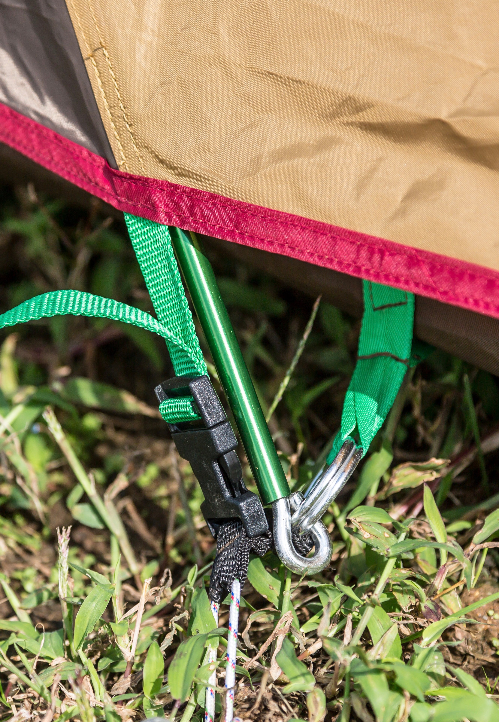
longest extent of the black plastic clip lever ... 0.063 metres
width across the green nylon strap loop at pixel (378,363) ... 0.020 metres
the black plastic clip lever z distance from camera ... 0.285 metres
